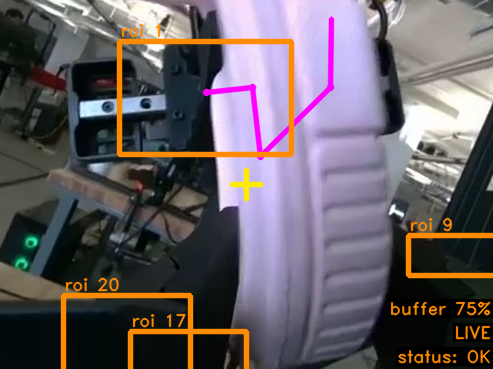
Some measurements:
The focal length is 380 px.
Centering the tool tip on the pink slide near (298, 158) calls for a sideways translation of 0.004 metres to the left.
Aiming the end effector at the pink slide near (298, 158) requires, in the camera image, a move up.
